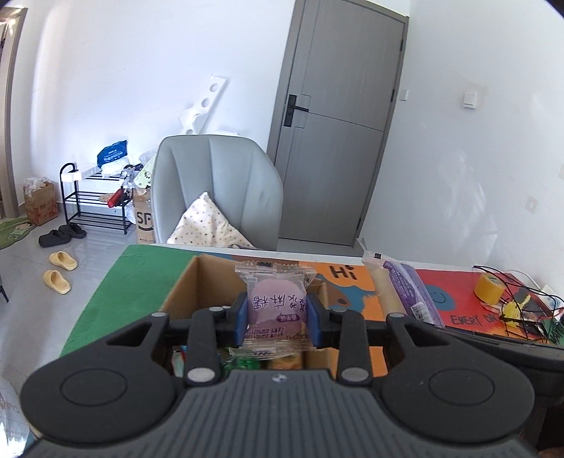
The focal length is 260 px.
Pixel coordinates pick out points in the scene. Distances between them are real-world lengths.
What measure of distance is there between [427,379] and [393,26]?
2224 mm

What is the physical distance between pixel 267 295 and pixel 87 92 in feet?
7.248

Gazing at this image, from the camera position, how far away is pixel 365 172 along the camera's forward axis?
190.0 cm

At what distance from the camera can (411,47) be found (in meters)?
1.346

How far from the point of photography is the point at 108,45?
1229 millimetres

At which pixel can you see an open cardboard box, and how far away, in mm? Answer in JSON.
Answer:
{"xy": [183, 292], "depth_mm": 261}

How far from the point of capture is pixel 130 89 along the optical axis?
143.6cm

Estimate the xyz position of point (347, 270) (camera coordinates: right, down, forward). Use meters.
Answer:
(0.138, 0.069, 0.512)

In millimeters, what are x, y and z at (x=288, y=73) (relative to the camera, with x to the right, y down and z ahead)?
(68, -1090, 1521)

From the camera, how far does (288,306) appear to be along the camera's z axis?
0.141 m

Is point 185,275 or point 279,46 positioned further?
point 279,46

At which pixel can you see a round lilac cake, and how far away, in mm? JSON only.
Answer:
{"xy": [276, 299], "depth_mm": 142}

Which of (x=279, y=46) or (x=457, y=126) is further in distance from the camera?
(x=279, y=46)

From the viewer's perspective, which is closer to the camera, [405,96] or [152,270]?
[152,270]

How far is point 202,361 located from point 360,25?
210.1 cm

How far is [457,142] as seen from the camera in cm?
103.0

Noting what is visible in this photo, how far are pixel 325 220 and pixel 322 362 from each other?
1.909m

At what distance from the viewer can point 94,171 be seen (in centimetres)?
155.9

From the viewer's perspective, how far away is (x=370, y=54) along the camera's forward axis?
1469 mm
